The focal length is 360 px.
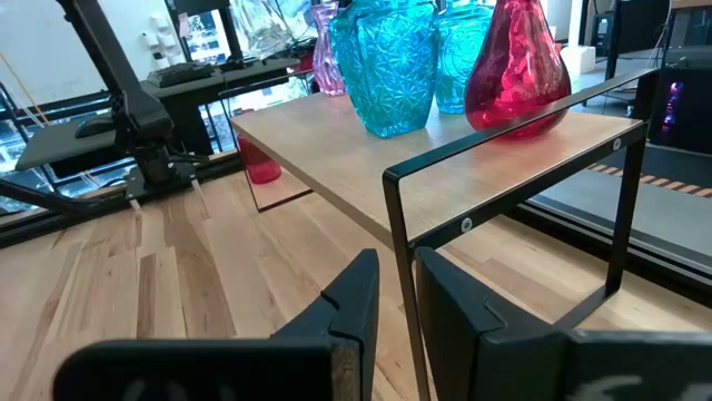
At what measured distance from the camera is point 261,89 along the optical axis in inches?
44.21

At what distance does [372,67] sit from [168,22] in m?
3.093

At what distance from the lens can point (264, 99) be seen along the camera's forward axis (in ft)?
3.765

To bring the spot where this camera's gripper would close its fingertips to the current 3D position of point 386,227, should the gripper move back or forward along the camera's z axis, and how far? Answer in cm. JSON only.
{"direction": "forward", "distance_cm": 6.8}

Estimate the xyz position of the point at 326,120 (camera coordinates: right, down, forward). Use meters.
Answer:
(-0.039, -0.085, 0.386)

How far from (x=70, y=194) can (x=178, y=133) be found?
0.365 m

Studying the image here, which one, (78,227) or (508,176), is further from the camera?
(78,227)

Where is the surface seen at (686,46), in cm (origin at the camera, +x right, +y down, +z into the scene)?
(198.7, -94.9, 220.1)

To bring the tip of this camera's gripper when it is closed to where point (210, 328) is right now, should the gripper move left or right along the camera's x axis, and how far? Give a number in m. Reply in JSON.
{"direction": "left", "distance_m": 0.158}

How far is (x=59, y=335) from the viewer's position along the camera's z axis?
37.1cm

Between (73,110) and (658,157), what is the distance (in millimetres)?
4011

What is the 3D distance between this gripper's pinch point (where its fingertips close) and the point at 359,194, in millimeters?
109

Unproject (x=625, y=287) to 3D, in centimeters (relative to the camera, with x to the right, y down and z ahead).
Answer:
(22.2, 7.4, 30.3)

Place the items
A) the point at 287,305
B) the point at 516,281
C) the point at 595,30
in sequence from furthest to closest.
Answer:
1. the point at 595,30
2. the point at 287,305
3. the point at 516,281

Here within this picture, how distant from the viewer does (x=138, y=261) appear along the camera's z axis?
1.579 ft

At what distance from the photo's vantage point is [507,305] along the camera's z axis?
6.9 centimetres

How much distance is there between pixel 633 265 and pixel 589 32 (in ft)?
15.201

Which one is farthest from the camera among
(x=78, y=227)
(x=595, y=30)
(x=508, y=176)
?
(x=595, y=30)

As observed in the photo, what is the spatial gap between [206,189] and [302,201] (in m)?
0.228

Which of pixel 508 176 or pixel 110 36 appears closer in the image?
pixel 508 176

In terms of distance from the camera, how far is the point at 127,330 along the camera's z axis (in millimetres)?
363

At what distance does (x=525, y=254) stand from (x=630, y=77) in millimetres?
196

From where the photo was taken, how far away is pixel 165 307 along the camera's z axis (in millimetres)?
386

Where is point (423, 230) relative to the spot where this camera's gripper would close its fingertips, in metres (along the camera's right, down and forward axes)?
(0.018, -0.005, 0.061)

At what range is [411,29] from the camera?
26.0 centimetres

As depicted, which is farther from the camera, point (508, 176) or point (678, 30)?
point (678, 30)

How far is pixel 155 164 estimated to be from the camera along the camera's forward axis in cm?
65.7
